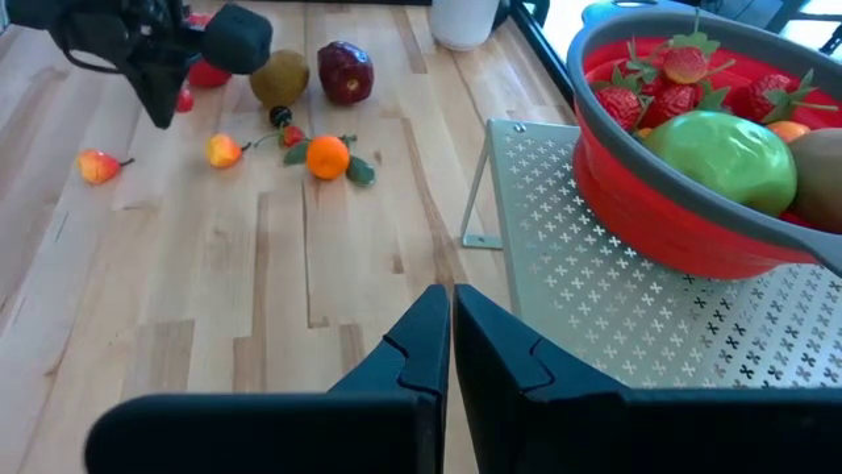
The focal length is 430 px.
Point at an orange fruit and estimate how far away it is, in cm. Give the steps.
Location: (329, 156)
Edges: (328, 136), (328, 179)
Apparent span = 179 - 136 = 43 px
Physical span ≈ 4.3 cm
Distance from the camera = focal length × physical span / apparent span = 430 × 4.3 / 43 = 43.0 cm
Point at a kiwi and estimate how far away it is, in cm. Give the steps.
Location: (279, 79)
Edges: (261, 100), (303, 57)
Apparent span = √((303 - 261)² + (100 - 57)²) = 60 px
Physical span ≈ 7.0 cm
Distance from the camera = focal length × physical span / apparent span = 430 × 7.0 / 60 = 50.2 cm
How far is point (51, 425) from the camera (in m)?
0.283
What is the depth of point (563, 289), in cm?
23.4
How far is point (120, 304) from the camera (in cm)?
34.0
